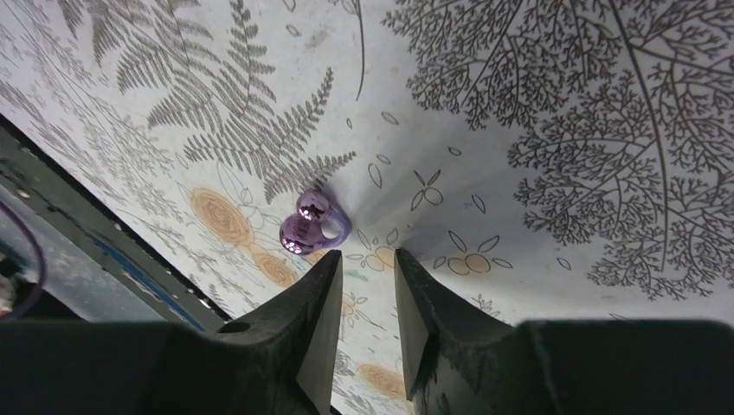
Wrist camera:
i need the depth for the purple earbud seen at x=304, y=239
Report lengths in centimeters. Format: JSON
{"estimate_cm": 15.2}
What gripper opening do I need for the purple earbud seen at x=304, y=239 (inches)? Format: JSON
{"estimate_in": 1.1}
